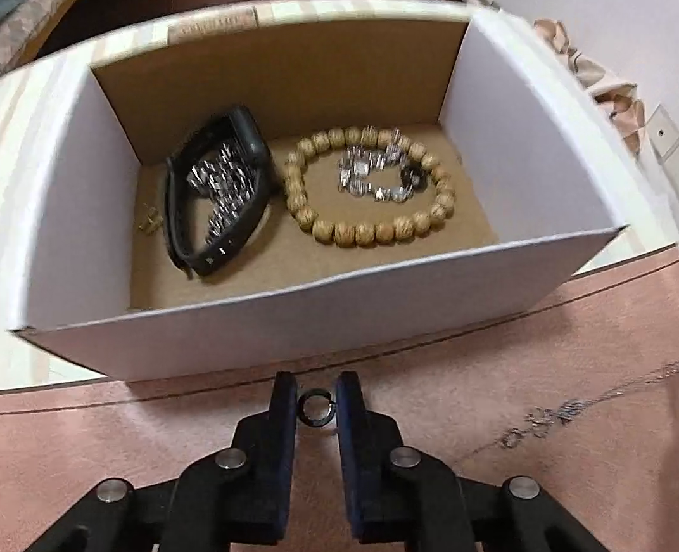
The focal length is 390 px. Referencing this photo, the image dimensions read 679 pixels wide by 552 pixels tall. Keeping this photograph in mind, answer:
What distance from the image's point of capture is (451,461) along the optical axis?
0.131 m

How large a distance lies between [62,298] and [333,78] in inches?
5.68

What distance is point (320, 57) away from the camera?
15.2 centimetres

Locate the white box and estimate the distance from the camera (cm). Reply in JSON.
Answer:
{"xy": [247, 320], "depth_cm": 9.3}

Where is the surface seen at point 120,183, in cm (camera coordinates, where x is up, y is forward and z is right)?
(4.2, 15.0, -9.7)

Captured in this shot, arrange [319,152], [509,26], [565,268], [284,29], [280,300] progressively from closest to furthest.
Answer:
[280,300], [565,268], [284,29], [319,152], [509,26]

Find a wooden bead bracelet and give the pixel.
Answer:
(368, 232)

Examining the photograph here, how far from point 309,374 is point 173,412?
0.182ft

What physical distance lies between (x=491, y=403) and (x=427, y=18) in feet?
0.541

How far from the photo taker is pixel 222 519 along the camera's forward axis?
0.202ft

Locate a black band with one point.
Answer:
(216, 206)

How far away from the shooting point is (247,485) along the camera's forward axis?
0.072m

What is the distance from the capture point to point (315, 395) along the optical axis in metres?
0.138

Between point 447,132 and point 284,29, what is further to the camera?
point 447,132

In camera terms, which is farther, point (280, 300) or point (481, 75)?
point (481, 75)

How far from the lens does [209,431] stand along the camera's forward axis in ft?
0.432

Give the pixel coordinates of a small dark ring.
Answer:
[315,410]

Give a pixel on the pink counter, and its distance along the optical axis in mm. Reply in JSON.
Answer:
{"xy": [57, 473], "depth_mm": 116}

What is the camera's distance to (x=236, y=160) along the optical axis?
168 mm

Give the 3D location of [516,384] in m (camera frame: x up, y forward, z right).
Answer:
(-0.044, 0.145, 0.074)

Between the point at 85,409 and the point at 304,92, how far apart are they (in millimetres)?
171

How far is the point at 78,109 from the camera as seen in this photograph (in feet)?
0.372
